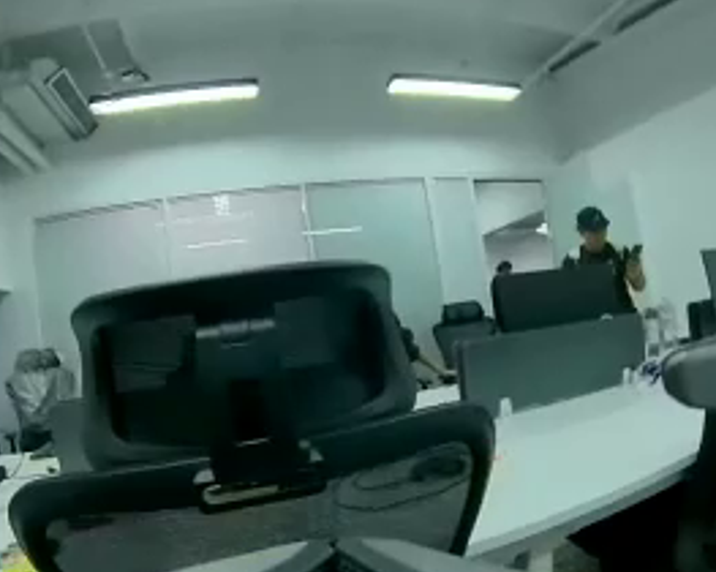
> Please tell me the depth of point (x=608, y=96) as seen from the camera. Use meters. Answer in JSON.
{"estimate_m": 3.60}
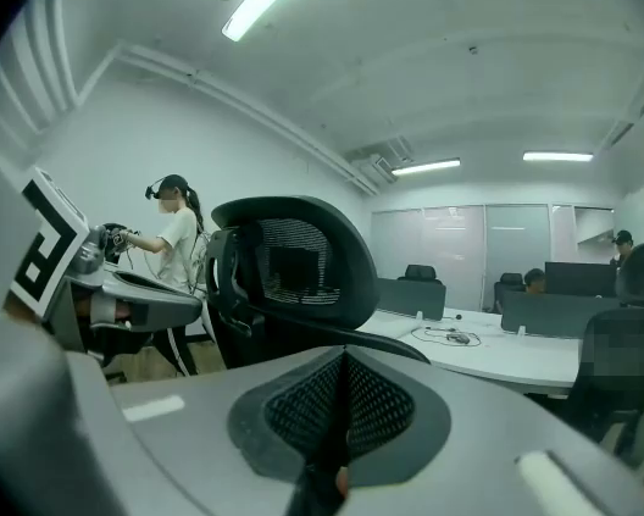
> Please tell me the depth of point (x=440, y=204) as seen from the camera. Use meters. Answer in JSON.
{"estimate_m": 2.94}
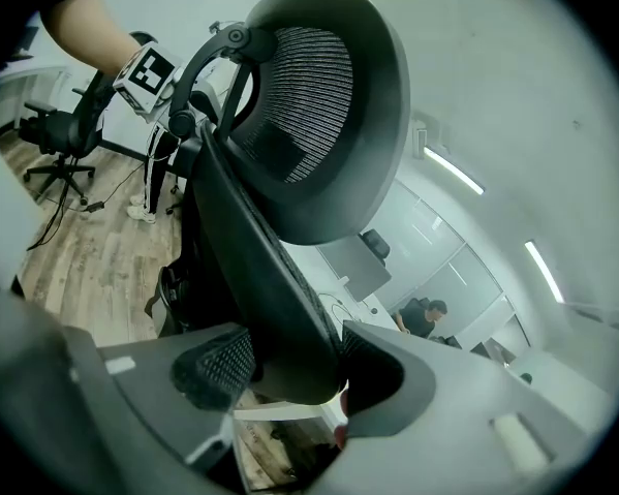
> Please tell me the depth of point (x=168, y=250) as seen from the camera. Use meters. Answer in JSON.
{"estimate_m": 0.97}
